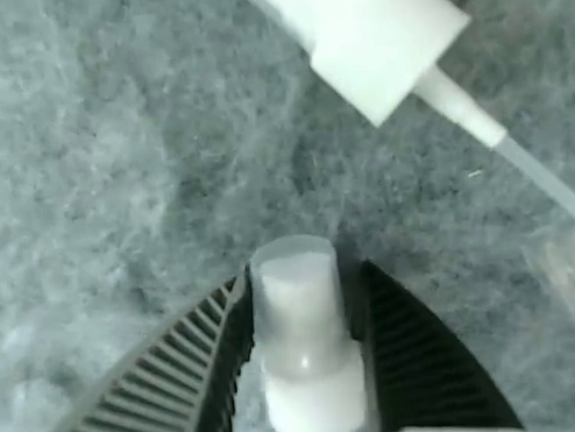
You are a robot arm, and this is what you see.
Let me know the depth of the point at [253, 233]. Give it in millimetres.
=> Roughly 120 millimetres.
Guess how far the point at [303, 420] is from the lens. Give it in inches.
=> The depth is 4.5 inches.
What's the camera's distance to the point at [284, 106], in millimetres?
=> About 110 millimetres.
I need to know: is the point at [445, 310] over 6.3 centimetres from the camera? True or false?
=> True
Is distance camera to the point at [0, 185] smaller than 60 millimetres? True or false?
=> False
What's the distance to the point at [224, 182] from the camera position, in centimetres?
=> Maybe 11.6 centimetres.
